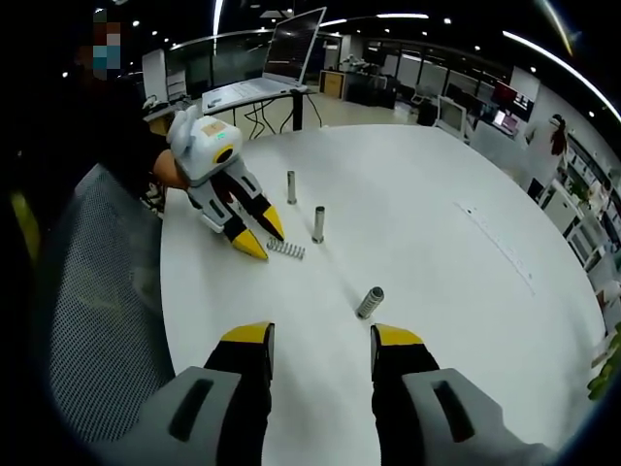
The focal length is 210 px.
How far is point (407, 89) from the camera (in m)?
4.114
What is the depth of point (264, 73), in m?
0.572
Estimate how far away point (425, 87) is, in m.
3.742
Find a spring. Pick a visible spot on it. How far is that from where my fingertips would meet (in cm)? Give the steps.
Where the fingertips would meet: at (324, 331), depth ≈ 12.5 cm
Spring: at (281, 247), depth ≈ 27.9 cm
Ahead = object depth - fingertip depth = 27.9 - 12.5 = 15.4 cm
Right of the fingertips ≈ -5.4 cm
Down from the fingertips ≈ -4.9 cm
Straight-line distance = √(ahead² + right² + down²) = √(15.4² + (-5.4)² + (-4.9)²) = 17.0 cm
